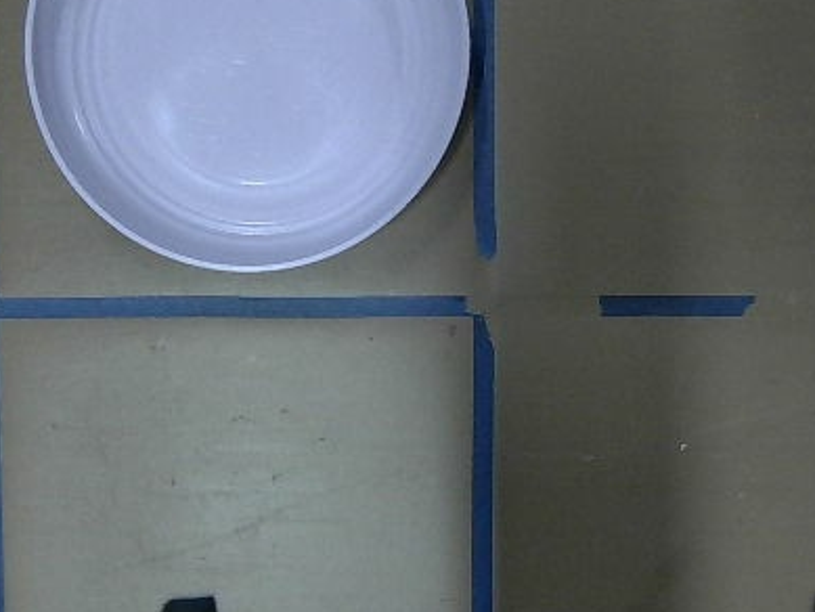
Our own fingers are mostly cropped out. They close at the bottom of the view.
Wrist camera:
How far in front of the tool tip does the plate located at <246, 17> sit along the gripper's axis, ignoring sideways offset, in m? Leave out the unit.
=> 0.310
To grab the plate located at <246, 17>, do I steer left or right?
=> left
